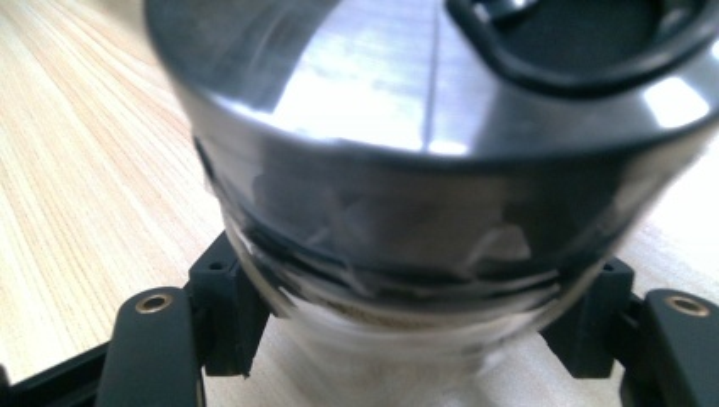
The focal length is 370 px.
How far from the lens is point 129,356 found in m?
0.05

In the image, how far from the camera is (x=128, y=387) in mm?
50

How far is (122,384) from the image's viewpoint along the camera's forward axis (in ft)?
0.17

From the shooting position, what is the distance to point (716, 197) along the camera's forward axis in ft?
0.47

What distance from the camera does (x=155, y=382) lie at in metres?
0.05
